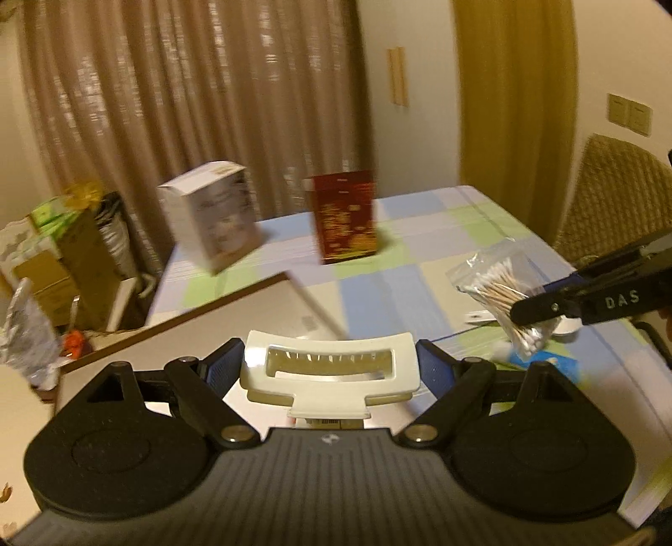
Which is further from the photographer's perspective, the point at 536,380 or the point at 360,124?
the point at 360,124

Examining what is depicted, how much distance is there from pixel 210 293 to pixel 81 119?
1.482 m

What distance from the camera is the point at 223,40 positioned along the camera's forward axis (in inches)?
42.98

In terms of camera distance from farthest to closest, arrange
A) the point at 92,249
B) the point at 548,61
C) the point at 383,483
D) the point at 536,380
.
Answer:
1. the point at 92,249
2. the point at 548,61
3. the point at 536,380
4. the point at 383,483

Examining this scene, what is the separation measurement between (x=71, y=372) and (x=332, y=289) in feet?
1.388

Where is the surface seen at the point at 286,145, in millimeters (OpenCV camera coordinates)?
(-219, -609, 1482)

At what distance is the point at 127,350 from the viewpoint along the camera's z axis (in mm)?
311

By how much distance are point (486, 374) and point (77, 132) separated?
1927mm

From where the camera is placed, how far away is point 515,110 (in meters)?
0.688

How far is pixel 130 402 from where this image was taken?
0.064 metres

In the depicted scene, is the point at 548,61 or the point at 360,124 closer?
the point at 548,61

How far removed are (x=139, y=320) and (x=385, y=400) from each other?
1.514 m

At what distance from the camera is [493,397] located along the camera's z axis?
8.4 centimetres

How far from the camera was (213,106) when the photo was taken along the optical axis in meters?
1.286

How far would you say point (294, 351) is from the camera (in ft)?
0.445

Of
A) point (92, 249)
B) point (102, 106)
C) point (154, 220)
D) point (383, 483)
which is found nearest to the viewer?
point (383, 483)

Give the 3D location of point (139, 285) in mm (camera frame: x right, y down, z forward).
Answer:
(-946, 90, 1352)

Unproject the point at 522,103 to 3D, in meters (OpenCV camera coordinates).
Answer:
(0.550, -0.467, 0.678)

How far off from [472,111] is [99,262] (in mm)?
1442

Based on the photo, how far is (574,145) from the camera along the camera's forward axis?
76.6cm

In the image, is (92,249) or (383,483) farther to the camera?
(92,249)

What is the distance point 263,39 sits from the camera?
115.2 centimetres

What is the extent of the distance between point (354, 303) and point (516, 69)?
77.4 cm
